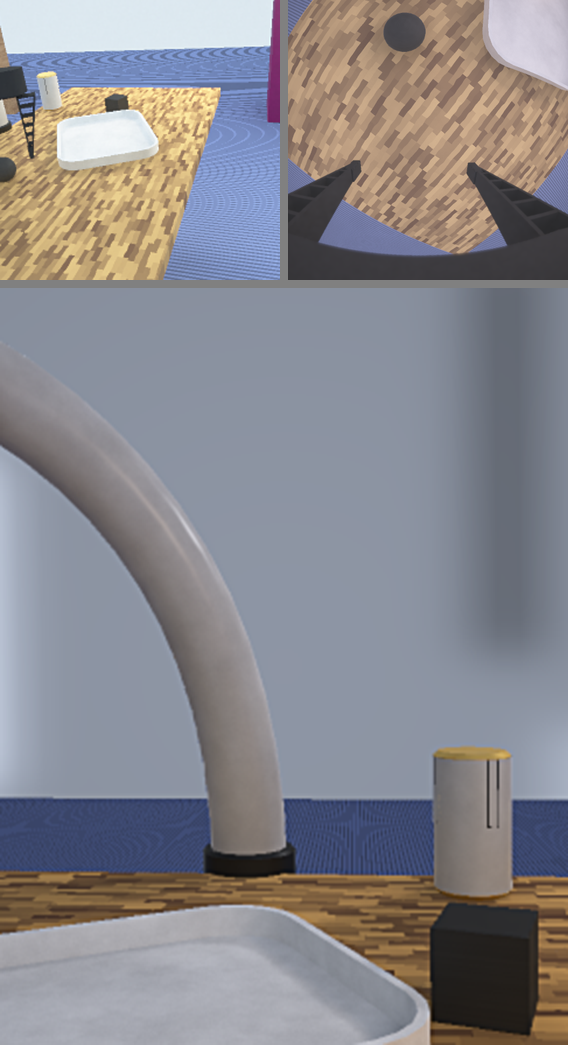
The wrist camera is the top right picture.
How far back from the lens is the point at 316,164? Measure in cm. 26 centimetres
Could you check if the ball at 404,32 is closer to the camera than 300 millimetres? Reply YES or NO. YES
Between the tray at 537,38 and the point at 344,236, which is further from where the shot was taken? The point at 344,236
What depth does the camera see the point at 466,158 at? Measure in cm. 28 centimetres
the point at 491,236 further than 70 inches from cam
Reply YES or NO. NO
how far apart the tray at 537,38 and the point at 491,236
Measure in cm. 144 centimetres
